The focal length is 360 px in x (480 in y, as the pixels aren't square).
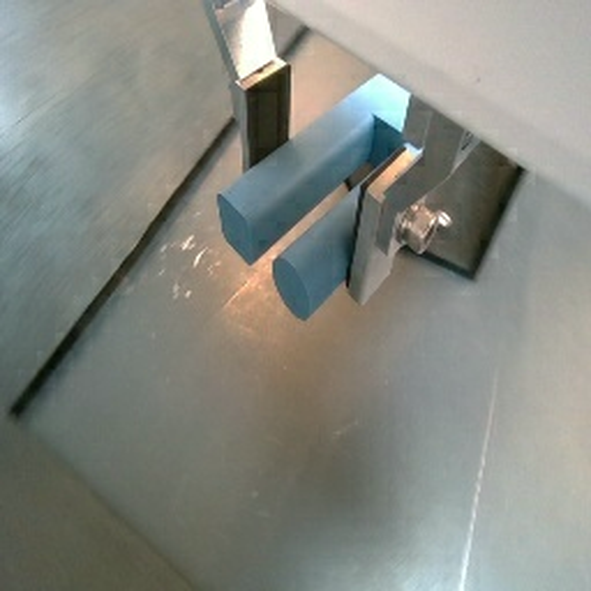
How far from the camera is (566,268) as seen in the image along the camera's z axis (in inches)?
9.95

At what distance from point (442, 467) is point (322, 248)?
12.7cm

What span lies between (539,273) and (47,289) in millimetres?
331

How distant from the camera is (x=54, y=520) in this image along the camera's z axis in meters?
0.169

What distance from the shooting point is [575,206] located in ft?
0.912

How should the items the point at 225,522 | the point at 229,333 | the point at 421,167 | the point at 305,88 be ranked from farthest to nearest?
1. the point at 305,88
2. the point at 229,333
3. the point at 225,522
4. the point at 421,167

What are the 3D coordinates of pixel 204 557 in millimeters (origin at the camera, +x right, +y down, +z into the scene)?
(-43, 99, 182)

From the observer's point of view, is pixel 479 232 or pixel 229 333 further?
pixel 479 232

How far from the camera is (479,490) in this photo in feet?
0.627

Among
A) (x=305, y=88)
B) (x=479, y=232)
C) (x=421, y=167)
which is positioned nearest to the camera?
(x=421, y=167)

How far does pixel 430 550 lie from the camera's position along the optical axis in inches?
7.07

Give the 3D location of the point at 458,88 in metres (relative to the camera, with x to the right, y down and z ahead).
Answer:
(0.030, -0.028, 0.063)

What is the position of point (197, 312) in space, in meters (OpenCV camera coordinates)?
(-0.062, 0.008, 0.247)

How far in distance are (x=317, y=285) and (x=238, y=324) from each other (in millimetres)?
121

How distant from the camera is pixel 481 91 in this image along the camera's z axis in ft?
0.198

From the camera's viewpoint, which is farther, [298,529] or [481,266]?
[481,266]

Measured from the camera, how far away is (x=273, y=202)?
0.481 feet

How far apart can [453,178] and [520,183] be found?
9.3 centimetres

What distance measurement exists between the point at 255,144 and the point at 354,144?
4.8cm

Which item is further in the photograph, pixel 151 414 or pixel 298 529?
pixel 151 414

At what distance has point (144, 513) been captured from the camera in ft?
0.629

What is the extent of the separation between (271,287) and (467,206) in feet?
0.510

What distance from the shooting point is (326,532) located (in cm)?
18.5
